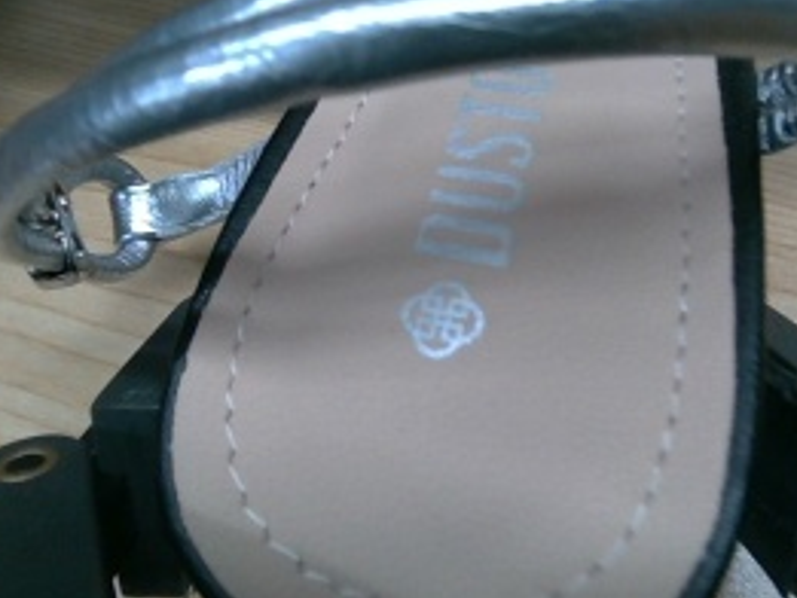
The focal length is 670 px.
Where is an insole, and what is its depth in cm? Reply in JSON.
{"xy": [456, 431], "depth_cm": 5.1}
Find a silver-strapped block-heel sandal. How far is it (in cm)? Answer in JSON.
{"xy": [462, 392], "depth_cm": 5.2}
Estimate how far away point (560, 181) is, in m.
0.061
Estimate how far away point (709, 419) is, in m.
0.050
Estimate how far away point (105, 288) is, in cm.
12.7
